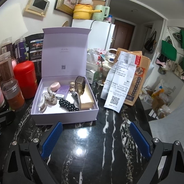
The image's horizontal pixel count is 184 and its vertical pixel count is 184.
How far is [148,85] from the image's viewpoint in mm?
1865

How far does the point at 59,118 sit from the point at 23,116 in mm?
165

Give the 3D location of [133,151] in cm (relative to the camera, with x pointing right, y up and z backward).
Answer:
(13.8, -19.8, -21.4)

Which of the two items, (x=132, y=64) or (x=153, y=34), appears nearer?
(x=132, y=64)

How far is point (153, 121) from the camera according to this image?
0.648 metres

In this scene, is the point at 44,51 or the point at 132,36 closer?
the point at 44,51

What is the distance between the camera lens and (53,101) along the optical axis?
0.319m

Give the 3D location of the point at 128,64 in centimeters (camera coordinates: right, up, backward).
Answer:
(14.3, 11.4, -31.5)

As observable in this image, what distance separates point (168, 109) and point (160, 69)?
977 millimetres

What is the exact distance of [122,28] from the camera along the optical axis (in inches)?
110.75

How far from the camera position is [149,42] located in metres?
1.548

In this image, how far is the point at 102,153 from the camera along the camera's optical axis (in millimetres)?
210

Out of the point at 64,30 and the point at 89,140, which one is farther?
the point at 64,30

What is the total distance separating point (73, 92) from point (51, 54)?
0.209 meters

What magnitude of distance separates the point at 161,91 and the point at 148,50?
1039mm

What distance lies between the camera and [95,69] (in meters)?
0.470

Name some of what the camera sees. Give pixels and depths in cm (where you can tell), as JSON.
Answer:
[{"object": "black marble table", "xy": [92, 148], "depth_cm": 22.0}, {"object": "checked hair tie", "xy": [75, 95]}, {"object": "smoky translucent bottle", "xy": [80, 84], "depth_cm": 29.3}]

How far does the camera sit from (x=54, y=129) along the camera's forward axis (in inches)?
3.34
